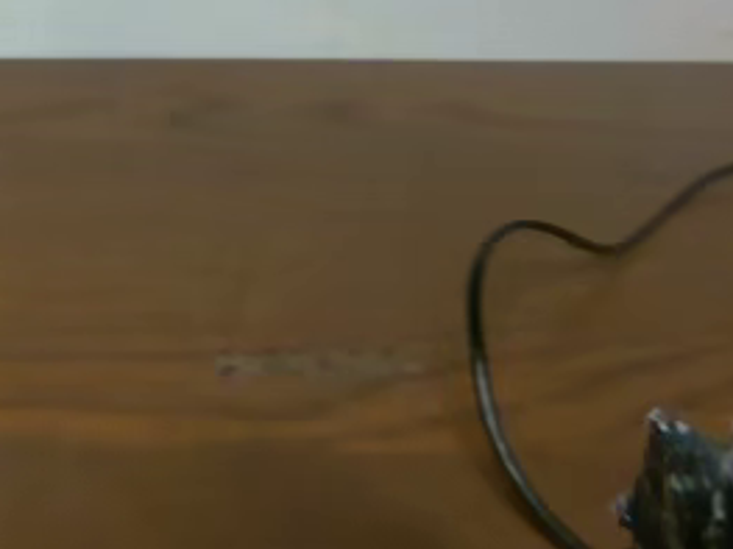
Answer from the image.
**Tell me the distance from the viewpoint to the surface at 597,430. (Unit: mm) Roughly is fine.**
360

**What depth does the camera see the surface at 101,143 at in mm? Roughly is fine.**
490

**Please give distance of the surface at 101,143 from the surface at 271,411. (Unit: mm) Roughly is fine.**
224

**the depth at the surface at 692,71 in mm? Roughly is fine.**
656

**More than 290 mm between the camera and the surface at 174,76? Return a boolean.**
true

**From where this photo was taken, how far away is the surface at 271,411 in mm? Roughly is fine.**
342

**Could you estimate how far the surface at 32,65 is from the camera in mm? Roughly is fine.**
565

